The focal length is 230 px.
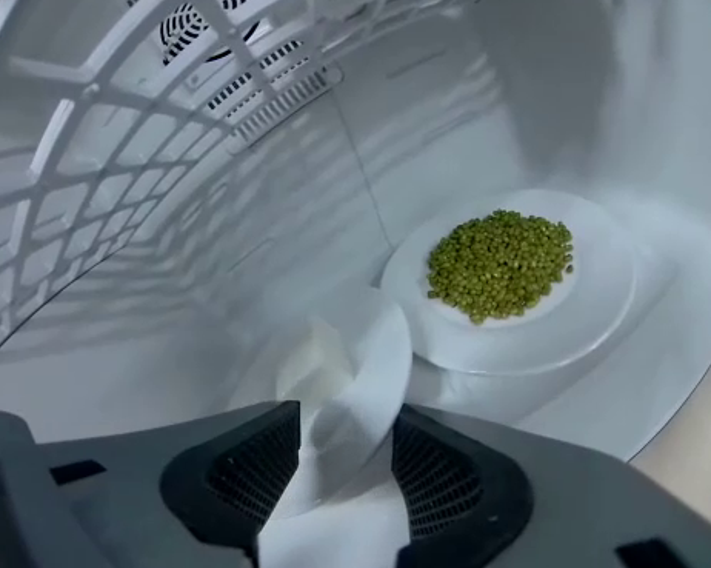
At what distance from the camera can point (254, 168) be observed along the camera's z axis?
6.52 inches

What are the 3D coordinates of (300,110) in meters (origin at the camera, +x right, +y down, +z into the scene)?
(-0.040, -0.133, 0.152)

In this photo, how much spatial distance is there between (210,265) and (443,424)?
215 millimetres

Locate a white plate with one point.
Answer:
(571, 328)

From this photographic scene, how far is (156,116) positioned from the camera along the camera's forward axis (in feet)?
0.40

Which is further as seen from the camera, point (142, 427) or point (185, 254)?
point (185, 254)

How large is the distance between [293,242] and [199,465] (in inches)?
6.80

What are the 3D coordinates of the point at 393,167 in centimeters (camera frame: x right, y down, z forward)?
(3.0, -9.3, 17.4)

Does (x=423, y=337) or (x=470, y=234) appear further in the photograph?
(x=470, y=234)

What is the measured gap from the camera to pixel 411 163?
174 mm

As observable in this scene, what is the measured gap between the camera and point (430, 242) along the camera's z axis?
165 millimetres

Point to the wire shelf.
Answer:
(156,103)

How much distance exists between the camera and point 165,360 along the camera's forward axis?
0.452ft

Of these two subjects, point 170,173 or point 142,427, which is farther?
point 170,173

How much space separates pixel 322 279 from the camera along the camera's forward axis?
0.21 m

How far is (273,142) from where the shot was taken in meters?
0.16

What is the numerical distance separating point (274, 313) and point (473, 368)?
0.581 feet

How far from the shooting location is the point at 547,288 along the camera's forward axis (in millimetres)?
97

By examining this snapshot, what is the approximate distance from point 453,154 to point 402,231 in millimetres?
77
